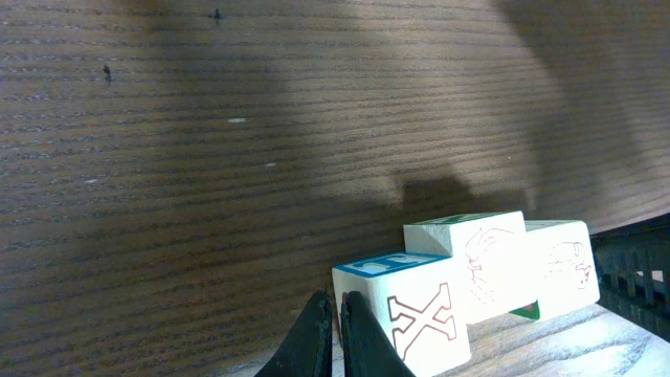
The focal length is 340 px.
closer: the spot at 80,49 or the spot at 551,127	The spot at 80,49.
distance camera to the spot at 194,51	11 cm.
distance the spot at 427,263 to the spot at 207,215	7 cm.
depth reading for the spot at 590,53	18 cm.
distance camera to the spot at 207,215	10 cm.
the spot at 294,302 z-depth	11 cm.
range to the spot at 427,263	10 cm.
